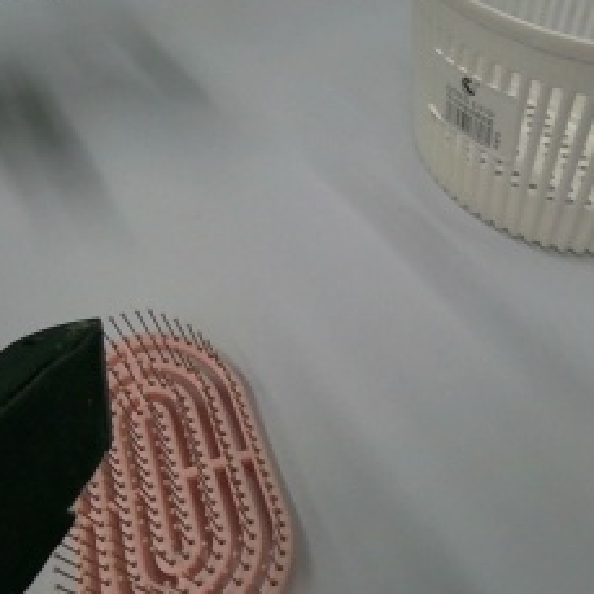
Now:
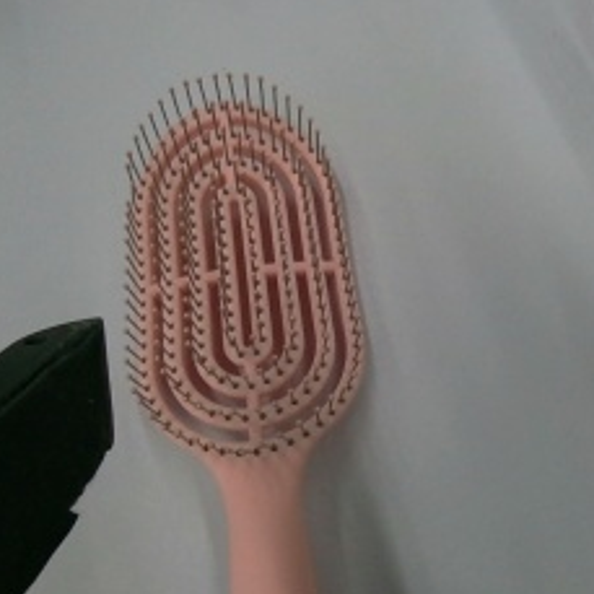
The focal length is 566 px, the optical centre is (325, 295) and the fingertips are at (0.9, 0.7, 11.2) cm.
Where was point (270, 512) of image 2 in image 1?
out of view
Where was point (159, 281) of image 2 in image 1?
[90, 512]
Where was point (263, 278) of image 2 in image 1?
[184, 483]
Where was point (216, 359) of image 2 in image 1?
[149, 574]
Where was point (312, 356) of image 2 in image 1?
[240, 548]
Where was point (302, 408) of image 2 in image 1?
out of view
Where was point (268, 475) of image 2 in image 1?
out of view
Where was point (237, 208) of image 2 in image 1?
[151, 425]
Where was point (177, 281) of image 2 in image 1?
[106, 505]
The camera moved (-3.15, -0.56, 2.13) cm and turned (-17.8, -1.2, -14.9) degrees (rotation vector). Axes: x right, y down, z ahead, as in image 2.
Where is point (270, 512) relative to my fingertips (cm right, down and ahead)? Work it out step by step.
Match in image 1: out of view, so can't triangulate
Depth ≈ 15.0 cm
Right of the camera = (x - centre x) · depth / focal length = (270 - 325) · 15.0 / 566 = -1.5 cm
Down from the camera = (y - centre y) · depth / focal length = (512 - 295) · 15.0 / 566 = 5.8 cm
Offset = (right, down, depth) - fingertips = (-1.5, 5.8, 15.0) - (0.9, 0.7, 11.2) = (-2.4, 5.1, 3.8) cm
Between the fingers? no
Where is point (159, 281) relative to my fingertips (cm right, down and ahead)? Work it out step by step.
Match in image 1: (90, 512)
Lens distortion: small
With the camera's turn undone = (90, 512) rotated by (17.8, 1.2, 14.9) degrees = (92, 266)
Disparity in x = 92 - 159 = -67 px
Pixels from centre = 92 - 325 = -233 px
Depth = (focal length · move right - pixels from centre · move ahead) / disparity = (566 · (-3.15) - (-233) · 2.13) / (-67) = (-1782.9 - (-496.29)) / (-67) = -1286.61 / (-67) = 19.2 cm
Right of the camera = (x - centre x) · depth / focal length = (159 - 325) · 19.2 / 566 = -5.6 cm
Down from the camera = (y - centre y) · depth / focal length = (281 - 295) · 19.2 / 566 = -0.5 cm
Offset = (right, down, depth) - fingertips = (-5.6, -0.5, 19.2) - (0.9, 0.7, 11.2) = (-6.5, -1.2, 8.0) cm
Between the fingers? no
